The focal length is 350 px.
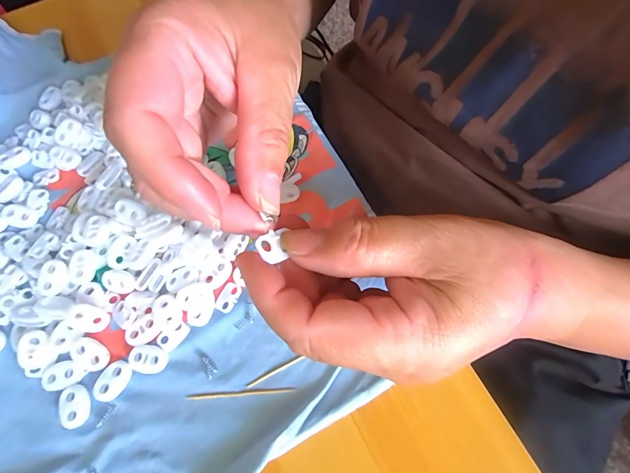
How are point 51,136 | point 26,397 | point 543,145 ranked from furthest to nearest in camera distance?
point 51,136, point 26,397, point 543,145

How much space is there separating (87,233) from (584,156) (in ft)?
0.895

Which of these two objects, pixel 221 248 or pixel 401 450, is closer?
pixel 401 450

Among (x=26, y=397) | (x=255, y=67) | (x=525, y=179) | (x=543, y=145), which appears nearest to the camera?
(x=255, y=67)

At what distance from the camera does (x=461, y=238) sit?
0.404 feet

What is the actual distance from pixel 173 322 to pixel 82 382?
61 mm

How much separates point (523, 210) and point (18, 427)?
319mm

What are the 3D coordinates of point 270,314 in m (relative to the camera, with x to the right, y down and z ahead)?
(-0.015, 0.027, 0.120)

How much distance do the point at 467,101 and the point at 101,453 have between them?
26.7 centimetres

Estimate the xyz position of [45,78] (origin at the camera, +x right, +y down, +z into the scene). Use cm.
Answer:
(-22.4, -13.1, 29.8)

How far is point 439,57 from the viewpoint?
7.23 inches

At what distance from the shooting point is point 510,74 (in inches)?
6.26

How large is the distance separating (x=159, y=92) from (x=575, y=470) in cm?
35.5

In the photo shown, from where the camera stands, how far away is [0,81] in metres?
0.295

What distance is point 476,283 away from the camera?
11.7 cm

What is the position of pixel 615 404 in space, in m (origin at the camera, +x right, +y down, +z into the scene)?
(0.241, 0.135, 0.269)

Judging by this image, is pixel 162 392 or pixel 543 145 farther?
pixel 162 392

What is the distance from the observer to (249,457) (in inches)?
6.90

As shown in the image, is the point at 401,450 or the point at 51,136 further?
the point at 51,136

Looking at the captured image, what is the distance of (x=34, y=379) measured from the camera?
203 millimetres

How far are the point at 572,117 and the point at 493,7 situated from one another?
0.063 metres

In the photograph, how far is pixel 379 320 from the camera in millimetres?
111

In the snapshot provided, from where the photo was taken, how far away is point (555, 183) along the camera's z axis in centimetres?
16.7
